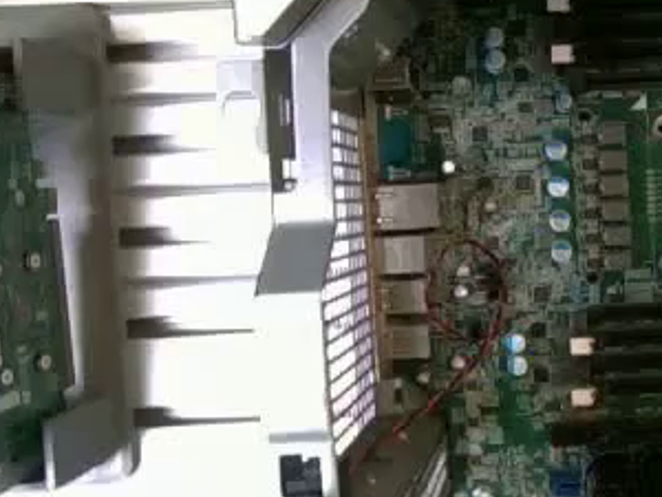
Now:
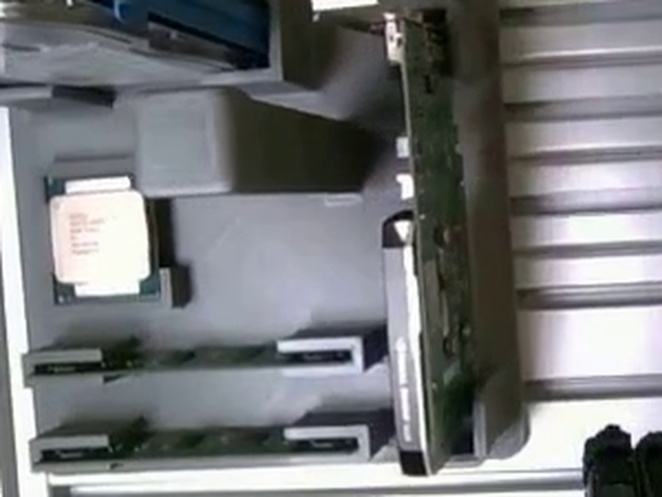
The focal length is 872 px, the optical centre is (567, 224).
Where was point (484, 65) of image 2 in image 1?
[89, 99]
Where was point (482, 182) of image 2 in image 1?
[87, 213]
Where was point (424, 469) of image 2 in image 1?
out of view
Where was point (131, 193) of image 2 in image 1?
out of view
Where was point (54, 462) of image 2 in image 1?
out of view
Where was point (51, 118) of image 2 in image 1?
out of view
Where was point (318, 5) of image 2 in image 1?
out of view
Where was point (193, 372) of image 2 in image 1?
out of view
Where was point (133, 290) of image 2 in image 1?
out of view
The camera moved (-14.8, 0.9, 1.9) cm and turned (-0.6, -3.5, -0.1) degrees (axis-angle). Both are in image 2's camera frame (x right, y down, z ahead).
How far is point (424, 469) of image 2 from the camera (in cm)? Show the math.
In image 1: out of view, so can't triangulate
Depth ~ 29.7 cm
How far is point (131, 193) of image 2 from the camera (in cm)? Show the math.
In image 1: out of view, so can't triangulate
Depth ~ 35.7 cm
